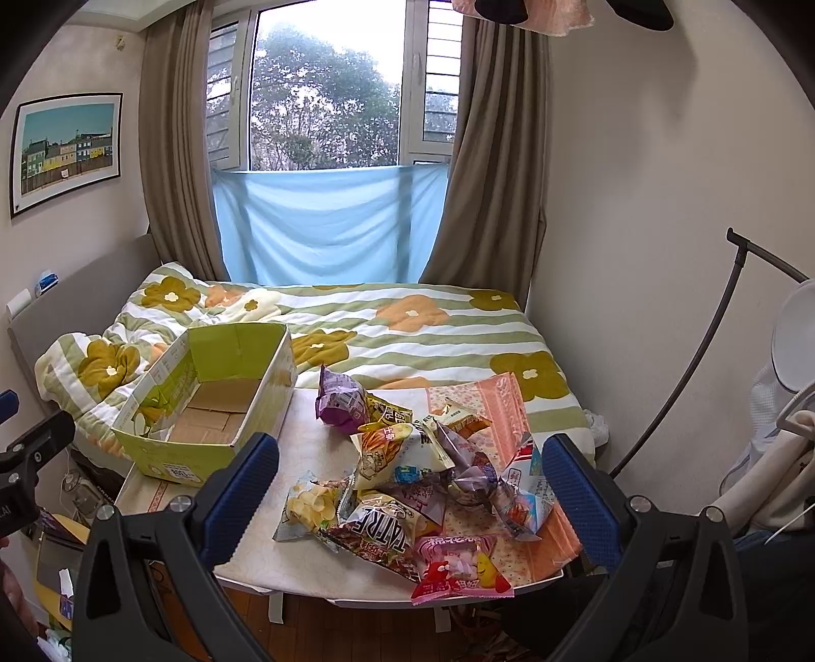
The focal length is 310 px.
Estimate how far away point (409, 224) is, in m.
1.42
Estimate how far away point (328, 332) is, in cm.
99.3
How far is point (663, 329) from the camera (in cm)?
56.6
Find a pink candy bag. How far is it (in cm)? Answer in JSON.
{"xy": [459, 566], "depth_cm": 24.3}
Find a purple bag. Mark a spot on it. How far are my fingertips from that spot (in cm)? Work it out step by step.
Where the fingertips would meet: pixel (410, 432), depth ≈ 12.9 cm
Purple bag: pixel (339, 400), depth ≈ 41.5 cm
Forward = object depth - fingertip depth = 41.5 - 12.9 = 28.6 cm
Right of the fingertips ≈ -9.4 cm
Down from the fingertips ≈ 3.7 cm
Total distance = sqrt(forward^2 + right^2 + down^2) = sqrt(28.6^2 + (-9.4)^2 + 3.7^2) = 30.3 cm
